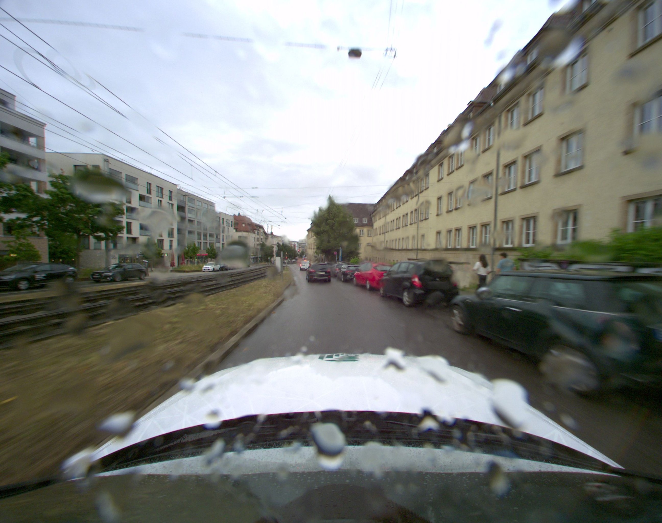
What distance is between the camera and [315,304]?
905cm

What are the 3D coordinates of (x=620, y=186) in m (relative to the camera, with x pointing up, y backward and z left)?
(3.04, -10.37, -11.93)

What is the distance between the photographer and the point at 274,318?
6.88 m

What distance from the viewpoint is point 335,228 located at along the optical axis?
46.2 m

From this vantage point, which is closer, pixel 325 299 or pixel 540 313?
pixel 540 313

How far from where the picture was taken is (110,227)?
19886mm

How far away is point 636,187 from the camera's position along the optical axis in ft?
32.2

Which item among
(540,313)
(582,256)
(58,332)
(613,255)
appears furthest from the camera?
(582,256)

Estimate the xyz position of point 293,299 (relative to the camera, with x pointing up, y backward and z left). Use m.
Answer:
(-1.63, -10.34, 1.74)

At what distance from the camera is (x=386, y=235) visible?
181 ft

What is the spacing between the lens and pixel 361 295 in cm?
1128

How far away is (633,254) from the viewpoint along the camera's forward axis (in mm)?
6702

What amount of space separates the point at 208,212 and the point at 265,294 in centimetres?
7684

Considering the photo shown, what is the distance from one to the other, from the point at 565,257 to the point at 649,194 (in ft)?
14.9

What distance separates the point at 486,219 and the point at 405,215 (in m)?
21.9

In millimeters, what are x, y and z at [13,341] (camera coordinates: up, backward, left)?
(-1373, -4256, 5527)

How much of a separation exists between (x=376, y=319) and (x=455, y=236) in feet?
68.8

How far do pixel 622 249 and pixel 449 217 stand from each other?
62.3 ft

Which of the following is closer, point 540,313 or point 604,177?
point 540,313

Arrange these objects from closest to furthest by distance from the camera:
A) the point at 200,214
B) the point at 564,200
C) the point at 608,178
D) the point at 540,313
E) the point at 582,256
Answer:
the point at 540,313, the point at 582,256, the point at 608,178, the point at 564,200, the point at 200,214

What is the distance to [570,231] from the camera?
1273 centimetres

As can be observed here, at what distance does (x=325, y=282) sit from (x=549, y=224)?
14.1 m

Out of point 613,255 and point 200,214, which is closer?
point 613,255
